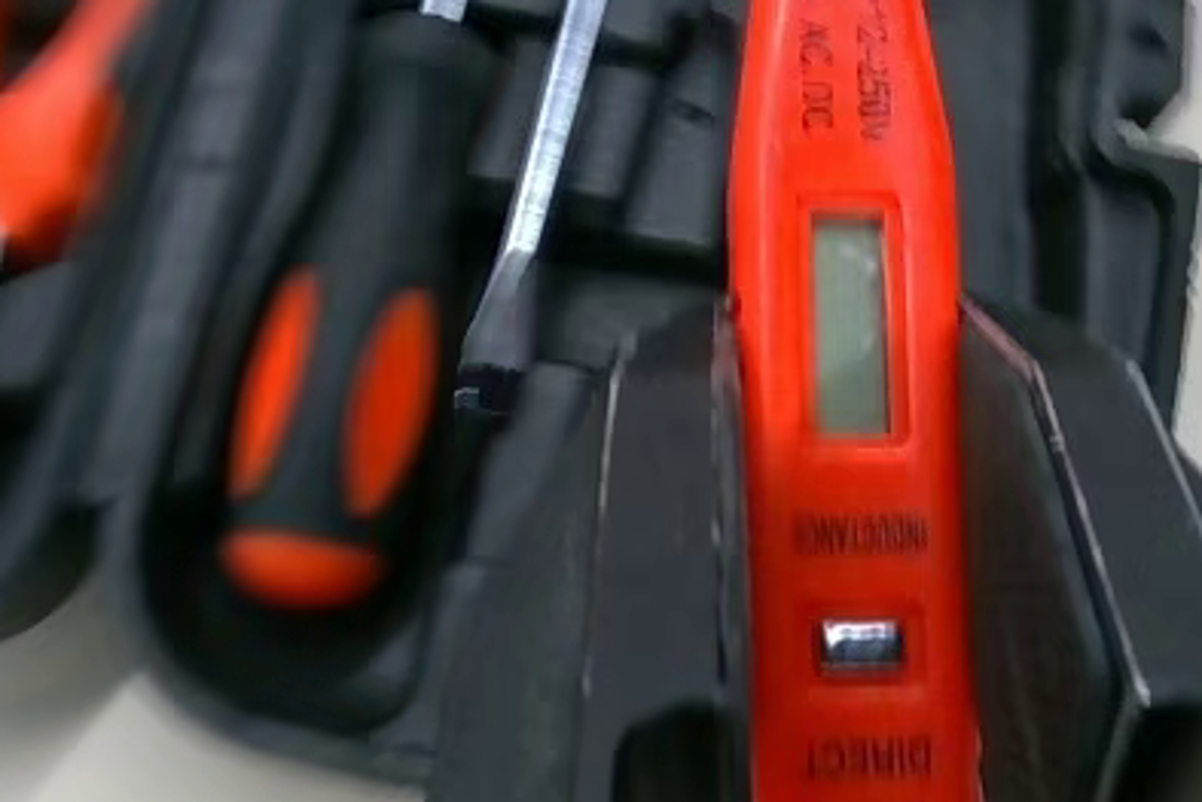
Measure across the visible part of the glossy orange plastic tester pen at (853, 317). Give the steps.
Physical size: about 1.6 cm
Opposite edges: (736, 322), (956, 314)
Apparent size = sqrt((956 - 736)^2 + (322 - 314)^2) = 220 px
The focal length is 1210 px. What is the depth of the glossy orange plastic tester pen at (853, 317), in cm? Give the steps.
Depth = focal length * physical size / apparent size = 1210 * 1.6 / 220 = 8.8 cm
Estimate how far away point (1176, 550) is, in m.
0.064
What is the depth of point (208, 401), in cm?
18.2
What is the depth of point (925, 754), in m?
0.084
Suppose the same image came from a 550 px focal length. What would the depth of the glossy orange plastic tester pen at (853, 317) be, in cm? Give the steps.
Depth = focal length * physical size / apparent size = 550 * 1.6 / 220 = 4.0 cm
